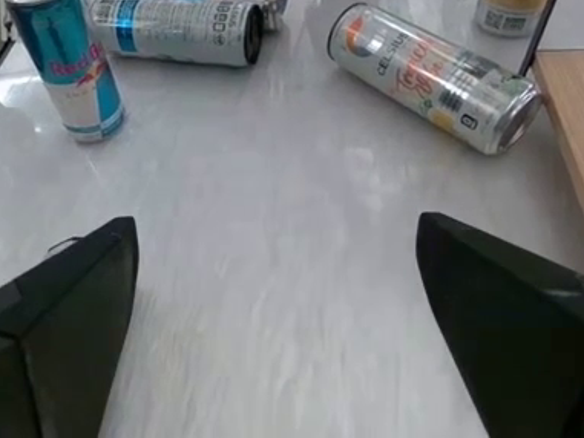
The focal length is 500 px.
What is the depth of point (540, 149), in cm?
35.6
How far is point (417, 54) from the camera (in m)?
0.362
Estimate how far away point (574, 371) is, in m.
0.064
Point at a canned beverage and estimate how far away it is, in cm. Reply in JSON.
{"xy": [451, 84], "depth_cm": 34.2}
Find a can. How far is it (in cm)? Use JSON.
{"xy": [192, 31], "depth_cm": 42.9}
